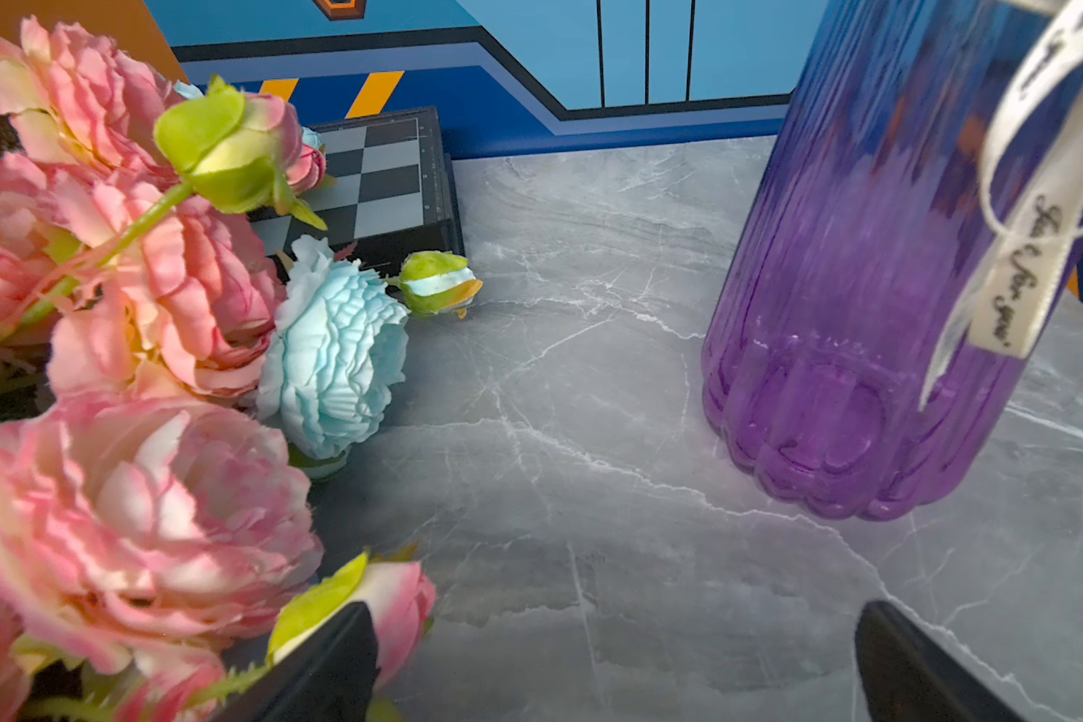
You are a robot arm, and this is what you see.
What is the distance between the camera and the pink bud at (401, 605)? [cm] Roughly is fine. 11
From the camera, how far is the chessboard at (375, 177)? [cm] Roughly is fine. 31
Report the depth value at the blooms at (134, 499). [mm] 105
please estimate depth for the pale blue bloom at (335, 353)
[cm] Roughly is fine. 16
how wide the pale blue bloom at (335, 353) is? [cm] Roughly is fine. 5
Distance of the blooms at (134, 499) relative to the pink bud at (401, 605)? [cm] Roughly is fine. 6
